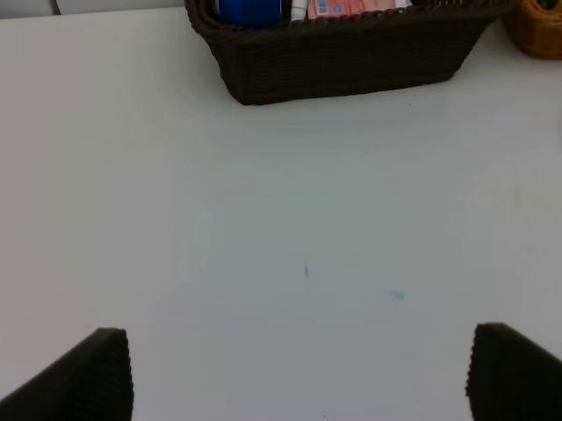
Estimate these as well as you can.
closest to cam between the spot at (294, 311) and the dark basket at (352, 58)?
The spot at (294, 311)

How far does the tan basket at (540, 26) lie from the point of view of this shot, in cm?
51.9 cm

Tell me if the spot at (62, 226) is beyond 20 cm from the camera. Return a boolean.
True

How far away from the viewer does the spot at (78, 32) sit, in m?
0.589 m

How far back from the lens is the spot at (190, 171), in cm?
46.3 cm

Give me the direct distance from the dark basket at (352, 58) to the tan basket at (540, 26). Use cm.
19.6 cm

